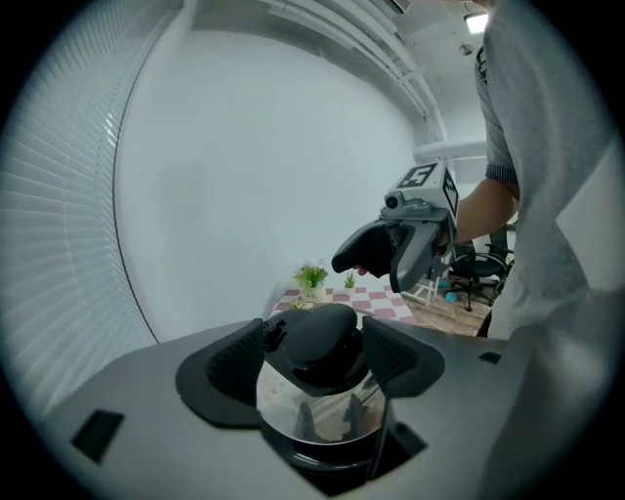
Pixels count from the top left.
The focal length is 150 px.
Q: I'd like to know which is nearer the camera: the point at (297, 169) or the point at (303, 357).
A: It's the point at (303, 357).
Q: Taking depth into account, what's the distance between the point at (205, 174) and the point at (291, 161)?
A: 440 millimeters
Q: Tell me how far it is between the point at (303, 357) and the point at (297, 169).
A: Somewhere around 841 millimeters.
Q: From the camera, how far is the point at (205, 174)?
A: It's roughly 519 millimeters from the lens.
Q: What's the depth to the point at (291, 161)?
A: The camera is 736 millimeters from the point at (291, 161).
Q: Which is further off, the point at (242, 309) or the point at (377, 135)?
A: I think the point at (377, 135).
